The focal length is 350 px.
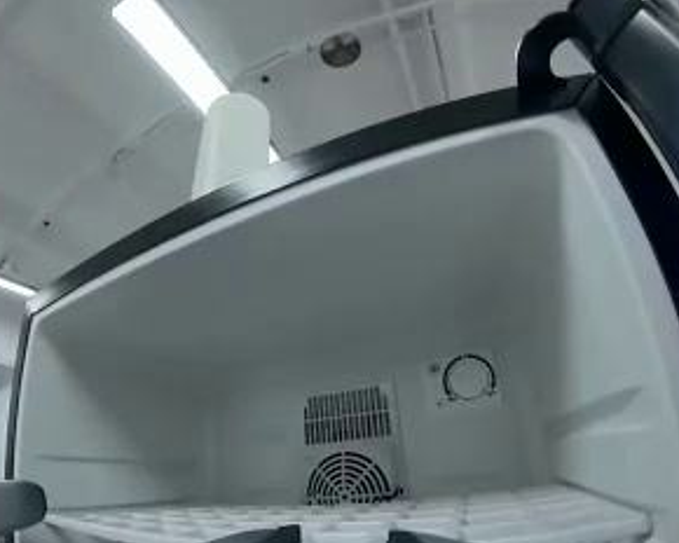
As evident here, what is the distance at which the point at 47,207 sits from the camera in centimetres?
280.4

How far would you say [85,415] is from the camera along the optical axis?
0.780ft

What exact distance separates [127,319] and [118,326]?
0.60 inches

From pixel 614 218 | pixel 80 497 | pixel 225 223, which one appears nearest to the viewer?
pixel 614 218

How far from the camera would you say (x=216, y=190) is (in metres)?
0.188

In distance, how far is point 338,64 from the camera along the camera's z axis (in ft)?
5.333

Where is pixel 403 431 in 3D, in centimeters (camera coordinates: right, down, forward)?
(5.7, 13.8, 28.3)

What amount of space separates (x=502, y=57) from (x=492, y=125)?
256.5cm

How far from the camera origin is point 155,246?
0.192 m

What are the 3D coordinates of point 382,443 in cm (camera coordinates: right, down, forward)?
(3.9, 15.0, 28.4)

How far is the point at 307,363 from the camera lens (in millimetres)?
325

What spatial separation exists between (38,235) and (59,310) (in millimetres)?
3959

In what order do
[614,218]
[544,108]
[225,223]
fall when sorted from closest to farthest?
1. [614,218]
2. [544,108]
3. [225,223]

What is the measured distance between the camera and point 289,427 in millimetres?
325

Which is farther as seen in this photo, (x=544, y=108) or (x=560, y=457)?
(x=560, y=457)

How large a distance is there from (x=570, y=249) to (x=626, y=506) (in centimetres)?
10.9

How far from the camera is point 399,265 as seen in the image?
0.204 m

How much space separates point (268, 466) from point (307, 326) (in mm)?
168

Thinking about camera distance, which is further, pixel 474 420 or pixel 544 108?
pixel 474 420

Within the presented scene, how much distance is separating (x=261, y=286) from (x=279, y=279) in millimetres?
14

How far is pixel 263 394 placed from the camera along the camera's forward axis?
0.349m

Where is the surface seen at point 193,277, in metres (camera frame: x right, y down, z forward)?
(-0.086, 0.001, 0.203)

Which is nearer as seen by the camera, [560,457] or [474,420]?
[560,457]
